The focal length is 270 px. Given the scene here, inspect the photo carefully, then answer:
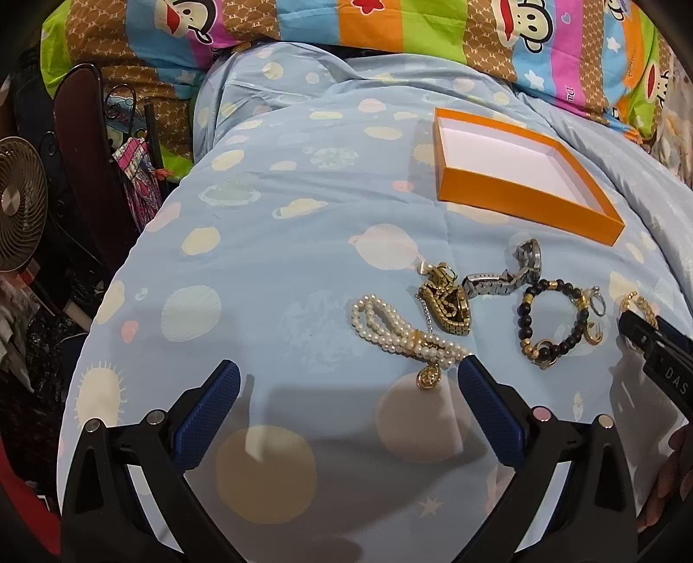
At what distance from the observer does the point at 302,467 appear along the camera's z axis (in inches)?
3.91

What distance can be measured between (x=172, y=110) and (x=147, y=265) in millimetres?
514

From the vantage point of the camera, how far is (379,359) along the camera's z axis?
0.13 metres

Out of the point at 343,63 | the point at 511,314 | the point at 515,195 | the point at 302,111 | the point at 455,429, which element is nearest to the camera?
the point at 455,429

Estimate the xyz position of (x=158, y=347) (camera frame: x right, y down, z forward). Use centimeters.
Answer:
(-12.1, 4.3, 13.7)

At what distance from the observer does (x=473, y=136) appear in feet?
0.99

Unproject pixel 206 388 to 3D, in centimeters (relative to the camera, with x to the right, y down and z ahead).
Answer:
(-5.2, 4.0, 8.3)

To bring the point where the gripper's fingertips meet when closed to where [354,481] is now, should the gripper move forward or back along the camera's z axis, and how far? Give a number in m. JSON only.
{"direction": "back", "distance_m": 0.036}

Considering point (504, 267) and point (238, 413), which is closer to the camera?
point (238, 413)

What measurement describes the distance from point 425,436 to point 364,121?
0.37 metres

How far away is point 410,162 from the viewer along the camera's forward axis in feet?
0.83

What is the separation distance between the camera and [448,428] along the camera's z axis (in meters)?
0.11

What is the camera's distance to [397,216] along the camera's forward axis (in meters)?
0.20

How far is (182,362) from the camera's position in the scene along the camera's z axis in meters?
0.13

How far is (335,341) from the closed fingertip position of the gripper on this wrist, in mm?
10

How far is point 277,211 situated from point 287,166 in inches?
3.16

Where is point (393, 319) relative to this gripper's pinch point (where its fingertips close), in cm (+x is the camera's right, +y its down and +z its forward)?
(2.4, -1.5, 0.3)

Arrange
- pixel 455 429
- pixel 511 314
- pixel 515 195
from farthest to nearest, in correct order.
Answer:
pixel 515 195
pixel 511 314
pixel 455 429

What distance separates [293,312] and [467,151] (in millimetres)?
276

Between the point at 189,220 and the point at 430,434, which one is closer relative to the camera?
the point at 430,434

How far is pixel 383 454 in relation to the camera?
10.1cm

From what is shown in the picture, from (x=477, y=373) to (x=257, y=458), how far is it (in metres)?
0.11

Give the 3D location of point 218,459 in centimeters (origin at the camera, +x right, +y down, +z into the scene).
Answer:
(-6.4, 8.8, 9.9)

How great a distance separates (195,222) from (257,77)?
0.43m

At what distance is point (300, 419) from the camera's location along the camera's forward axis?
0.11 m

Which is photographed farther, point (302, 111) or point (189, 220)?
point (302, 111)

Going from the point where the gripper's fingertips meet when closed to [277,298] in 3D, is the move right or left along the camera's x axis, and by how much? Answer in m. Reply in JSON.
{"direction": "left", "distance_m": 0.041}
